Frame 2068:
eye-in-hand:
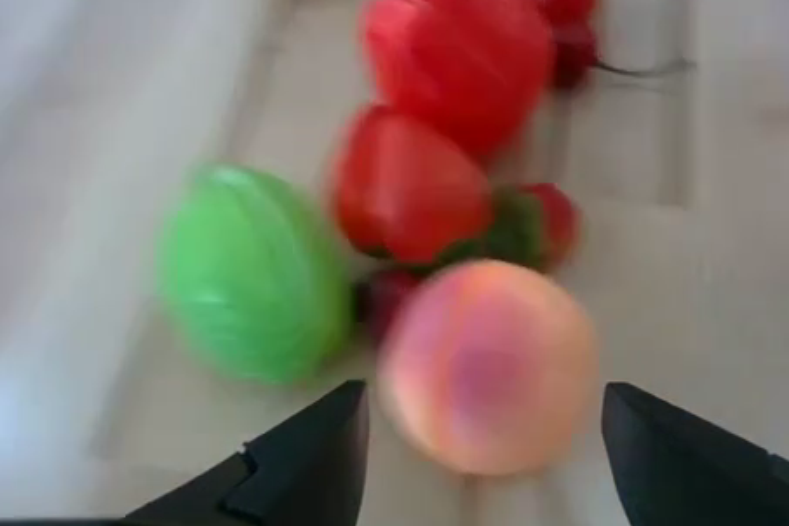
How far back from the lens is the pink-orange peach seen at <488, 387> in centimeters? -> approx. 12.8 centimetres
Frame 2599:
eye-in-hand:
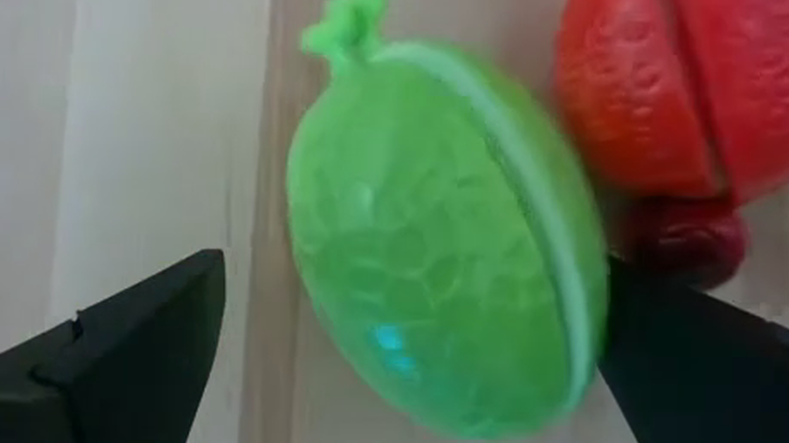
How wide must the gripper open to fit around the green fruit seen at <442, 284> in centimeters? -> approx. 5.2 centimetres
